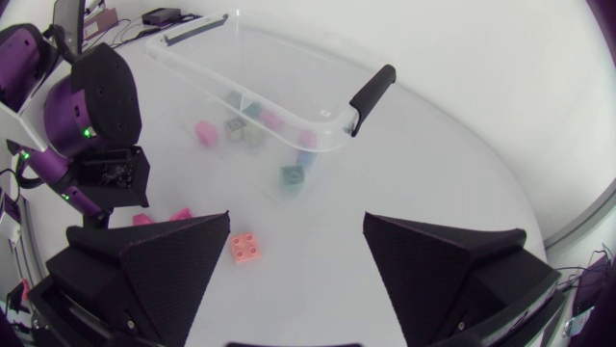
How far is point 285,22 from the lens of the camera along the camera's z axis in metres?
0.278

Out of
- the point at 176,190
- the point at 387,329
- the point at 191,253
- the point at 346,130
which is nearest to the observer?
the point at 191,253

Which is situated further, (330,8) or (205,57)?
(330,8)

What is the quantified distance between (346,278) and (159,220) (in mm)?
260

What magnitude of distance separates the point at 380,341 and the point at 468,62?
606 mm

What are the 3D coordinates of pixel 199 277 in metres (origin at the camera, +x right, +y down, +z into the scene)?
(-0.036, 0.042, 0.066)

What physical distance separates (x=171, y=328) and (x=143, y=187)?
14.4cm

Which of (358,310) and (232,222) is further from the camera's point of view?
(232,222)

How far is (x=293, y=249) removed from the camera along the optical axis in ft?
0.848

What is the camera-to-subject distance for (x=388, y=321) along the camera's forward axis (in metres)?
0.208

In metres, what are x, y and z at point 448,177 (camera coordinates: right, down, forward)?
(0.296, 0.031, 0.363)

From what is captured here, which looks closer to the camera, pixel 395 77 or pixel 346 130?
pixel 346 130

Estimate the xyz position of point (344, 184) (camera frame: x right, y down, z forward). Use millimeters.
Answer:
(67, 33, 325)

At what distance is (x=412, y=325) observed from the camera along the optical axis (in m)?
0.053

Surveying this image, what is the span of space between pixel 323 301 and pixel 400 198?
199mm

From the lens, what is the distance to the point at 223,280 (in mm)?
222

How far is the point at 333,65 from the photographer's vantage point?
0.916 ft

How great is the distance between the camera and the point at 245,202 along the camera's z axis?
0.288 metres

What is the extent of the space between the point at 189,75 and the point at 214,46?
0.181 metres

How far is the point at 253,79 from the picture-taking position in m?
0.378

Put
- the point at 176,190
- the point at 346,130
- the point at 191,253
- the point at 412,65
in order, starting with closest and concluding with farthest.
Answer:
the point at 191,253 < the point at 346,130 < the point at 176,190 < the point at 412,65

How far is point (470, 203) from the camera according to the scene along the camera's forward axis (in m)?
0.332

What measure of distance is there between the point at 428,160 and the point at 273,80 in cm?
33.2
